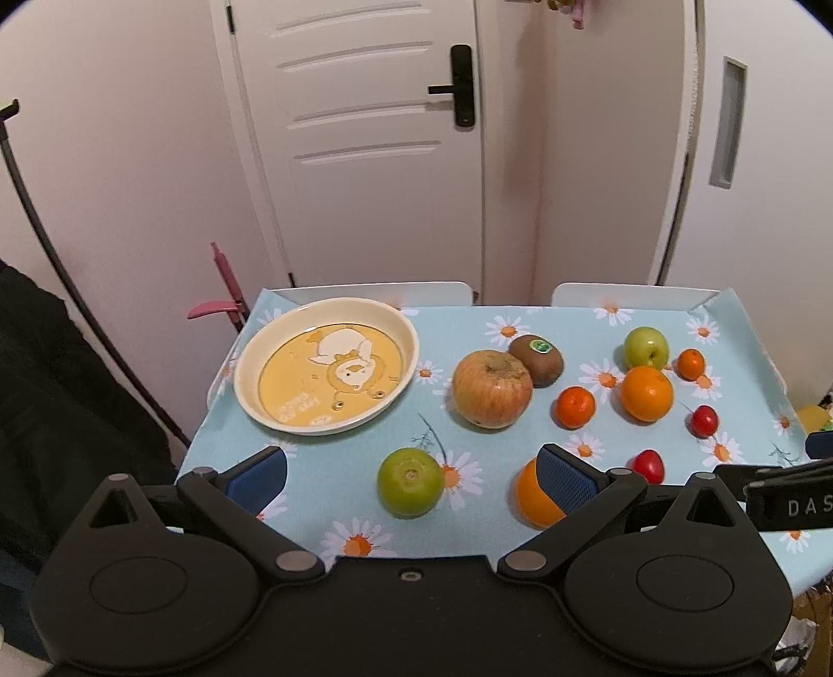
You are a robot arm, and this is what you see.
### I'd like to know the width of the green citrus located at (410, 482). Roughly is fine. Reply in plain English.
About 5 cm across.

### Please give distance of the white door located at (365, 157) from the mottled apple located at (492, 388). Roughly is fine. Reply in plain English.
I'd say 112 cm.

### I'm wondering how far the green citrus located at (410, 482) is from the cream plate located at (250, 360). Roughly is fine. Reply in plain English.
It comes to 25 cm.

